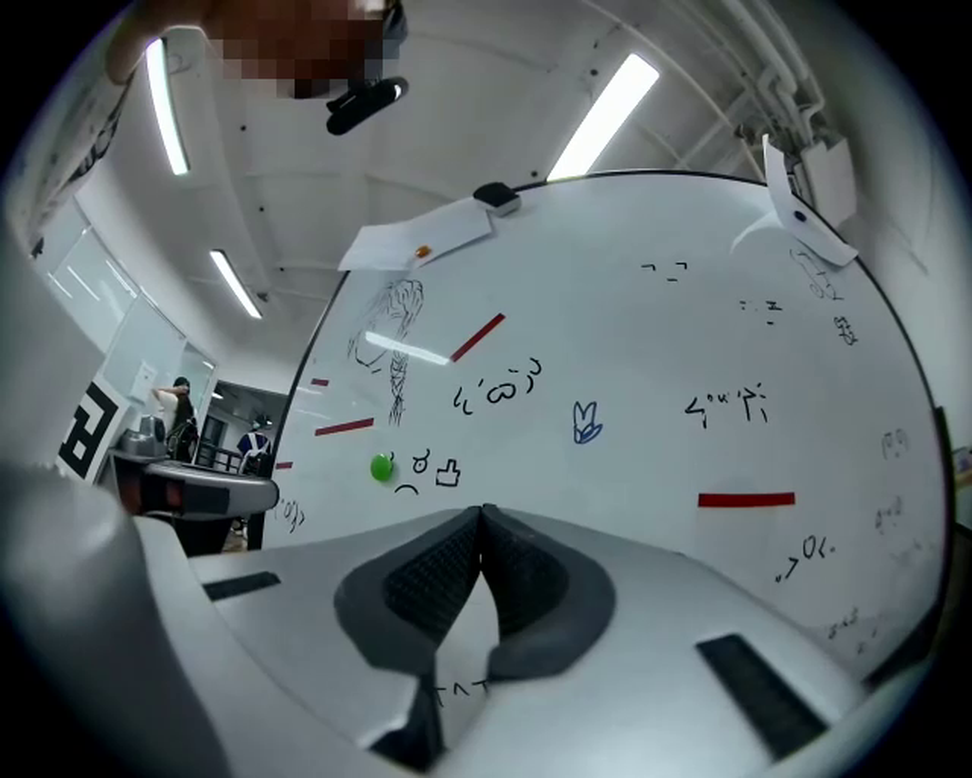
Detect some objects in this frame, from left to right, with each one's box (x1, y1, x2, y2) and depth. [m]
1. white paper sheet: [339, 198, 492, 270], 0.400 m
2. green round magnet: [371, 454, 395, 482], 0.226 m
3. black whiteboard eraser: [474, 182, 521, 217], 0.353 m

